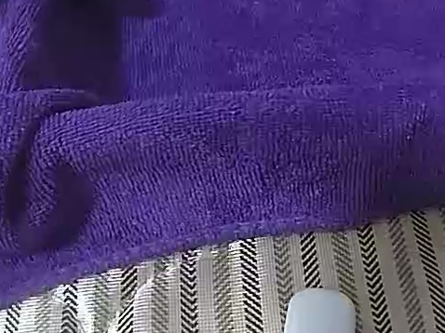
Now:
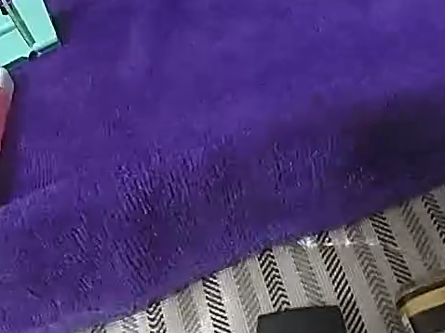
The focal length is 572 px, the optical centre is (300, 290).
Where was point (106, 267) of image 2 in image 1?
[339, 179]
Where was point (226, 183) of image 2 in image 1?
out of view
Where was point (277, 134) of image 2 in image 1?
out of view
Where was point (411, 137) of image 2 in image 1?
out of view
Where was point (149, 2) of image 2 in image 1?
out of view
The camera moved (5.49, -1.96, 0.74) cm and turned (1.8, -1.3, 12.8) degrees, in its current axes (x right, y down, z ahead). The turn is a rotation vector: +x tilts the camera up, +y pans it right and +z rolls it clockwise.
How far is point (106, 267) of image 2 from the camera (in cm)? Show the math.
Same point in image 1: (339, 179)
Lens distortion: too large to triangulate
Estimated depth ~ 13.1 cm
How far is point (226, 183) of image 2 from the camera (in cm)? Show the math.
Same point in image 1: out of view, so can't triangulate
Estimated depth ~ 12.8 cm
